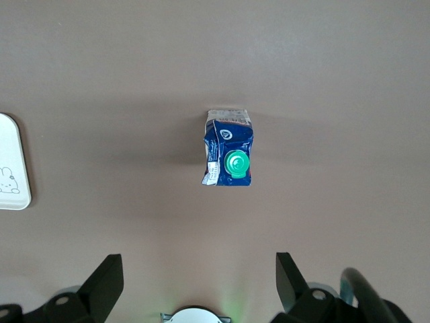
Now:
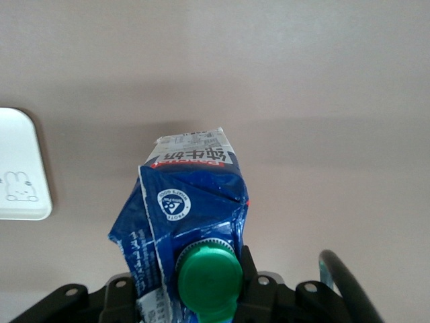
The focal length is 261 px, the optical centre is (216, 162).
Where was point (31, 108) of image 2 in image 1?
[16, 113]
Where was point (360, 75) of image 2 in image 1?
[290, 94]
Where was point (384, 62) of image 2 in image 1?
[310, 84]
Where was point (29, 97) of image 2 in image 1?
[16, 104]
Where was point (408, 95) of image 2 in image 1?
[333, 113]
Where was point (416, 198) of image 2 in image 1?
[350, 205]
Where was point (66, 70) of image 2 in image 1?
[46, 84]
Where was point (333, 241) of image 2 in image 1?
[279, 242]
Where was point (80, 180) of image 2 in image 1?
[56, 176]
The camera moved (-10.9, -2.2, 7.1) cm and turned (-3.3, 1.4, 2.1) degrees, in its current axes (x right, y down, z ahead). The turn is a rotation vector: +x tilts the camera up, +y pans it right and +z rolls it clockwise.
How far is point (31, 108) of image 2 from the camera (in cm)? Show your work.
Same point in image 1: (16, 113)
Lens distortion: small
With the camera's turn undone = (16, 113) rotated by (3.3, -1.4, -2.1) degrees = (1, 104)
Disparity in x = 1 - 31 = -30 px
Pixels from centre = 1 - 216 = -215 px
Depth = (focal length · move right - pixels from centre · move ahead) / disparity = (261 · (-10.9) - (-215) · 7.1) / (-30) = (-2844.9 - (-1526.5)) / (-30) = -1318.4 / (-30) = 43.9 cm
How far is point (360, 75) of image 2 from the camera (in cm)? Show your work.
Same point in image 1: (290, 94)
Lens distortion: small
With the camera's turn undone = (290, 94) rotated by (3.3, -1.4, -2.1) degrees = (282, 76)
Disparity in x = 282 - 360 = -78 px
Pixels from centre = 282 - 216 = 66 px
Depth = (focal length · move right - pixels from centre · move ahead) / disparity = (261 · (-10.9) - 66 · 7.1) / (-78) = (-2844.9 - 468.6) / (-78) = -3313.5 / (-78) = 42.5 cm
